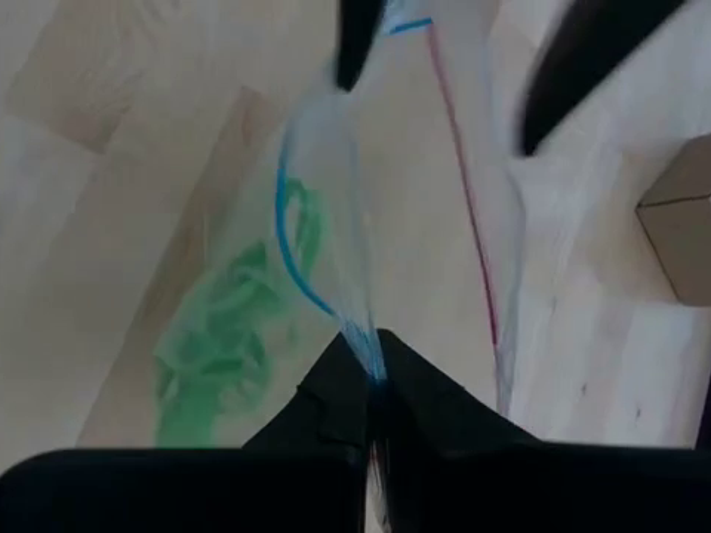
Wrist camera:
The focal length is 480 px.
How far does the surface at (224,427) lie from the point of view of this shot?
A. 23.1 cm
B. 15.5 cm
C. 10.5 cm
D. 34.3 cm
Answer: A
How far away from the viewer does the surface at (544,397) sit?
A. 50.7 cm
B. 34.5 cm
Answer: B
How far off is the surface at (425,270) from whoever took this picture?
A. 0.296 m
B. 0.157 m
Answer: A
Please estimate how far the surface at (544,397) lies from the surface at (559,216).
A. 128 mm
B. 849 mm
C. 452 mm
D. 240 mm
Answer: A
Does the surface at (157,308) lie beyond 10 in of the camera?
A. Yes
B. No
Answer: B
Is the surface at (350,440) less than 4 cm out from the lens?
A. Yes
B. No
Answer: B
